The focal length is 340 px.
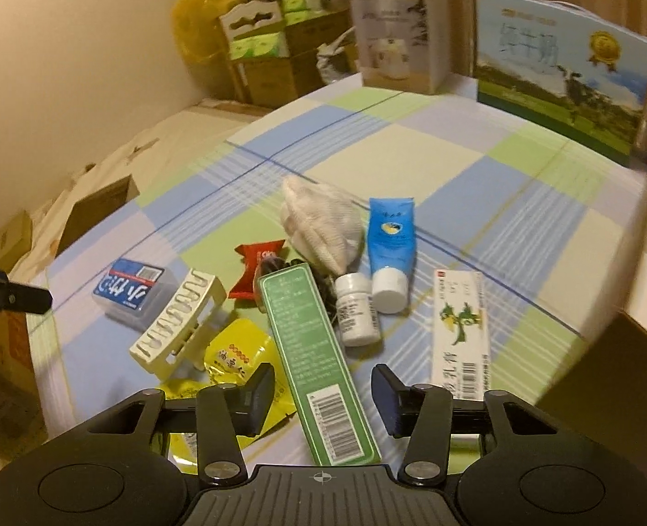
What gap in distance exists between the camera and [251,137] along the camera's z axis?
19.88 inches

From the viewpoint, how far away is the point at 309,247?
25.9 cm

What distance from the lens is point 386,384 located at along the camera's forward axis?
106 millimetres

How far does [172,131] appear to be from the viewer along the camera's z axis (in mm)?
1379

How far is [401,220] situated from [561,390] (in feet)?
0.687

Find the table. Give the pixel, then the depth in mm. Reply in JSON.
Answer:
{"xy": [482, 166], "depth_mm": 367}

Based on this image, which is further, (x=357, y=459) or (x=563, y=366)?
(x=563, y=366)

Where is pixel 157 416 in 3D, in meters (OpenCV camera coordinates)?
(-0.041, 0.037, 0.071)

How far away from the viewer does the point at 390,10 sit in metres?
0.435

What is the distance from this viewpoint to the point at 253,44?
1.041 m

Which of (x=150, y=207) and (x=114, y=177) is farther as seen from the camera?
(x=114, y=177)

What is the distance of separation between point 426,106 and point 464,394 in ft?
1.527

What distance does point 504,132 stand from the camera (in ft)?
1.371

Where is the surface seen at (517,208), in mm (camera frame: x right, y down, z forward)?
(200, -60, 312)

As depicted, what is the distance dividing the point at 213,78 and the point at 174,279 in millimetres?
1536

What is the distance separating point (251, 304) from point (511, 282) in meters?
0.218

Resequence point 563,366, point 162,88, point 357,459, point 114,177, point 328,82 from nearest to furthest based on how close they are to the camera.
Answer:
point 357,459
point 563,366
point 328,82
point 114,177
point 162,88

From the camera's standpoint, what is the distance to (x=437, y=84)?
1.737 ft
